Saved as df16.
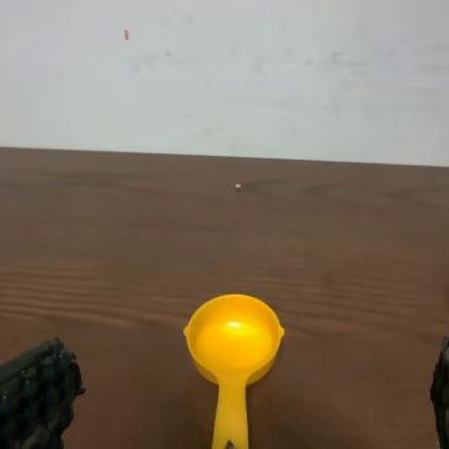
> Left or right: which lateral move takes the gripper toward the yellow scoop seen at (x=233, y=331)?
left
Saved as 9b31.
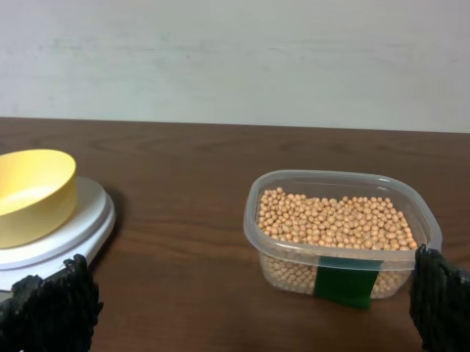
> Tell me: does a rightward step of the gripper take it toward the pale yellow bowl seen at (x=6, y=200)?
no
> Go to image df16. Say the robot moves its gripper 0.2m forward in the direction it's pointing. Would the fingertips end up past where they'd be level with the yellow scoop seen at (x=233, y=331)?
yes
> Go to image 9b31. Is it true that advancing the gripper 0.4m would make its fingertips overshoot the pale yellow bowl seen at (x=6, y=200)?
yes
